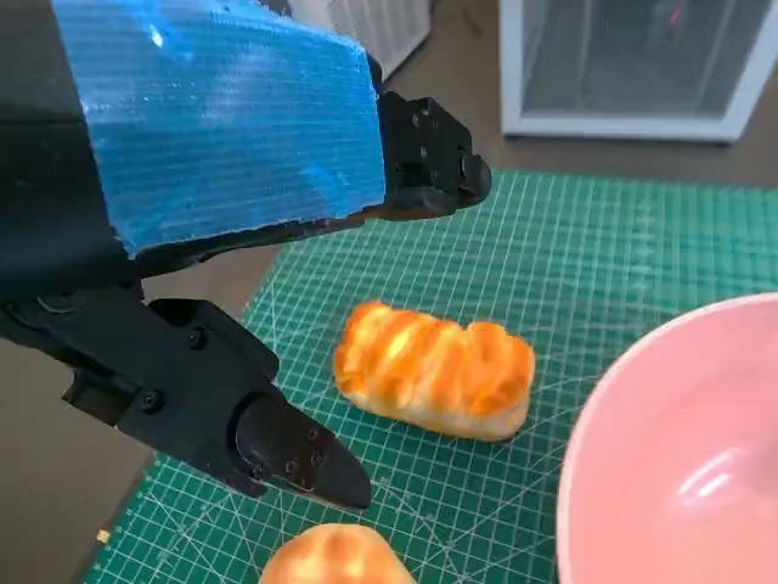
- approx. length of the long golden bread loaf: 4.2 in
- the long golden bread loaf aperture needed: 2.3 in
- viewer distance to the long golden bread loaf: 9.6 in
